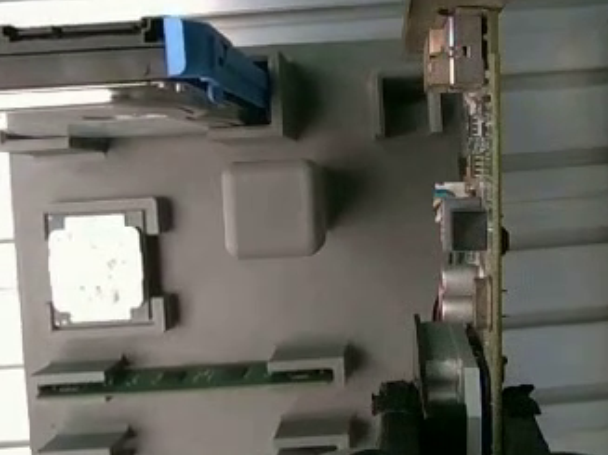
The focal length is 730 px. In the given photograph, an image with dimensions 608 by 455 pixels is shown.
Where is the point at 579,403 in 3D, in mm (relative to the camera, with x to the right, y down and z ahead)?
(138, 89, 356)

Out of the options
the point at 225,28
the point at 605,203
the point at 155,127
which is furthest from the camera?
the point at 225,28

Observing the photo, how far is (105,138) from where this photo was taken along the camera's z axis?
0.367 meters

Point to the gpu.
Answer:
(486,203)

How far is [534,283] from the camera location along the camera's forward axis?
0.356 m

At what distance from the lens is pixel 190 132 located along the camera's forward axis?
359 millimetres

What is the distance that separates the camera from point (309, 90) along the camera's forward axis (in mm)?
361

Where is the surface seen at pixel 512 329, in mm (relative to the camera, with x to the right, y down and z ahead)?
(104, 51, 359)

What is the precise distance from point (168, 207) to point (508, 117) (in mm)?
174

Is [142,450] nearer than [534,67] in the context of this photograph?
No

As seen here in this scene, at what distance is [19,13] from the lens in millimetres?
386

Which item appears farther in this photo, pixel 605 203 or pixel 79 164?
pixel 79 164

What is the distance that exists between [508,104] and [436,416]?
0.816 ft

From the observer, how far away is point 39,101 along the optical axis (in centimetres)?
22.6

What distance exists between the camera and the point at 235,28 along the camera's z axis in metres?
0.369

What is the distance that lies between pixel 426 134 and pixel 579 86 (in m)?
0.081

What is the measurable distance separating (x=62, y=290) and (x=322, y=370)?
5.09 inches

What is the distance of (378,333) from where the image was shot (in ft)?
1.198
